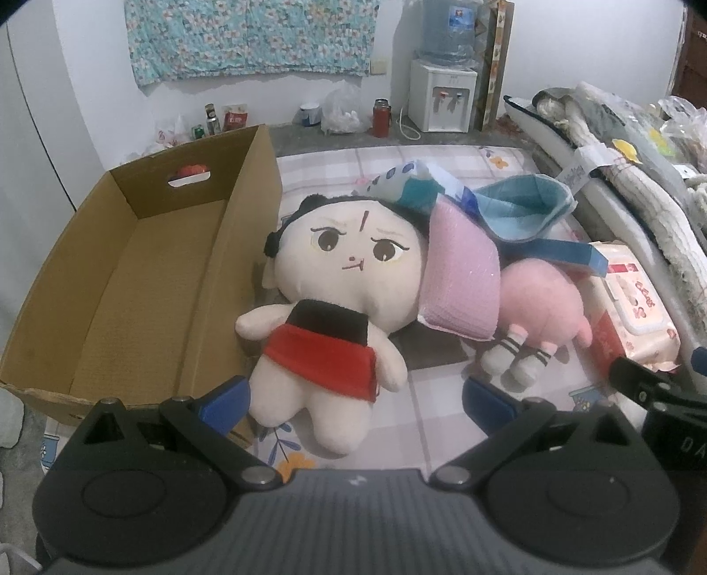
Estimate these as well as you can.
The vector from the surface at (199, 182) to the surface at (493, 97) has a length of 156.7 cm.
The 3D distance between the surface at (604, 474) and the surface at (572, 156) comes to 52.8 cm.
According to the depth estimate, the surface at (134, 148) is 122.3 cm from the camera.
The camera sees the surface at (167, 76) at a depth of 121.1 cm.
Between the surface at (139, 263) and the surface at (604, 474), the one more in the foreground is the surface at (604, 474).
